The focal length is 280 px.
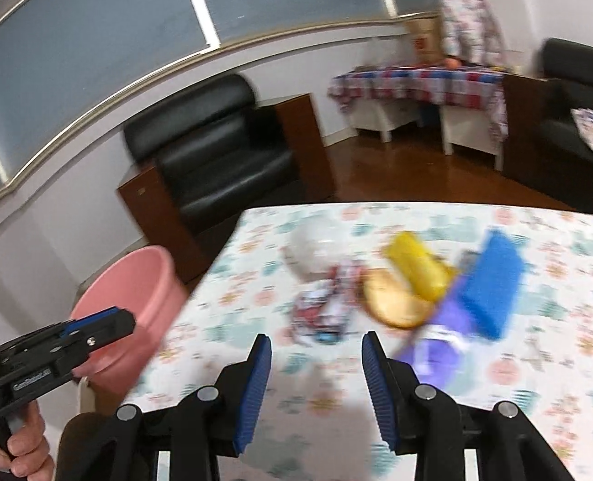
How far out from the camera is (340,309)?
0.203 m

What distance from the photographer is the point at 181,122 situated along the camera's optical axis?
1366 mm

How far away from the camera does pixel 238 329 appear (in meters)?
0.261

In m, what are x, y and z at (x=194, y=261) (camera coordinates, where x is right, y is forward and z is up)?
(-0.451, 1.183, -0.086)

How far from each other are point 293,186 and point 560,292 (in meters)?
1.166

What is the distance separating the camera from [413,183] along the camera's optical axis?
131.1cm

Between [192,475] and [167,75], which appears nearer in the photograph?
[192,475]

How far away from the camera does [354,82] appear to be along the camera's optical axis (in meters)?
1.721

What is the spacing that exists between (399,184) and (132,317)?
1376 mm

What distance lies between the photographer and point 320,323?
20.4 cm

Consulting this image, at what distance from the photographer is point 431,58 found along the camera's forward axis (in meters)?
1.356

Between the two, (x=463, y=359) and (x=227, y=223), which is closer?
(x=463, y=359)

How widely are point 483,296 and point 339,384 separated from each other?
124 millimetres

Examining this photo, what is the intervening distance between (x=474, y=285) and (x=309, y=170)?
1.160 metres

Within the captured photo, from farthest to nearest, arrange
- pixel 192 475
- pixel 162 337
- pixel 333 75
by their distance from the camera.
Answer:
pixel 333 75 > pixel 162 337 > pixel 192 475

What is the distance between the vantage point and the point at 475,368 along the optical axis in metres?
0.155

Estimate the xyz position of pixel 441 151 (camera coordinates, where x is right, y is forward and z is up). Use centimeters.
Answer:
(88.0, 152.0, 57.5)

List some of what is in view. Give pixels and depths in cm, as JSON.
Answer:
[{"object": "pink bin", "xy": [131, 298], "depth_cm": 42.1}, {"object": "yellow packet", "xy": [416, 269], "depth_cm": 22.1}, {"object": "purple wrapper", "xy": [435, 348], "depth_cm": 15.8}, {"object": "blue packet", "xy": [494, 289], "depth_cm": 16.8}]
